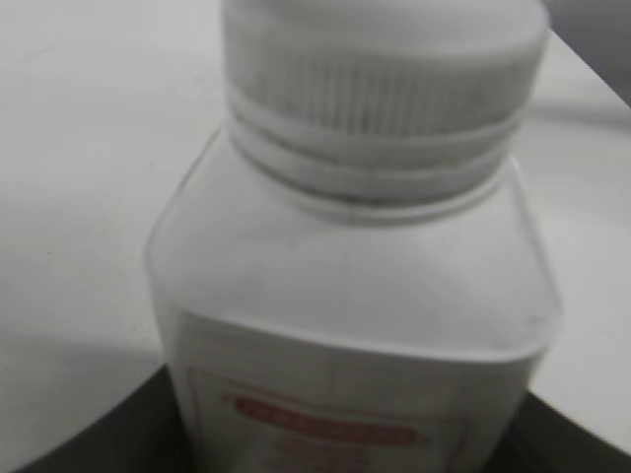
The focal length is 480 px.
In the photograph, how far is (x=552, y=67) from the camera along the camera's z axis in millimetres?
430

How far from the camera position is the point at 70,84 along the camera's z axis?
0.30 meters

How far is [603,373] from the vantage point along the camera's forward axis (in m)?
0.17

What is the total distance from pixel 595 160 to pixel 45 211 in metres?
0.30

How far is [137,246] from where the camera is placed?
19.1cm

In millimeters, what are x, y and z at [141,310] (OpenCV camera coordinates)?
(-59, 31, 167)

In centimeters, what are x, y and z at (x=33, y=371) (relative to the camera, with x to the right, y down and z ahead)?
(-8.3, 4.4, 14.3)

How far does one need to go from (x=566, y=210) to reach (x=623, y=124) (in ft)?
0.49

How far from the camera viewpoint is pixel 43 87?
11.40 inches

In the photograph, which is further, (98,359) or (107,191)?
(107,191)

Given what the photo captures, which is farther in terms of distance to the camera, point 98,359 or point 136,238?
point 136,238

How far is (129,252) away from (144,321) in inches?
1.43

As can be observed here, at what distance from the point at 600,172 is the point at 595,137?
0.05m

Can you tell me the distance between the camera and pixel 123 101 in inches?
11.30

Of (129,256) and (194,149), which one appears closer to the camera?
(129,256)

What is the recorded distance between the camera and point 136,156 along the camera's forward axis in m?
0.24

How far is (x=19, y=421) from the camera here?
0.430 ft
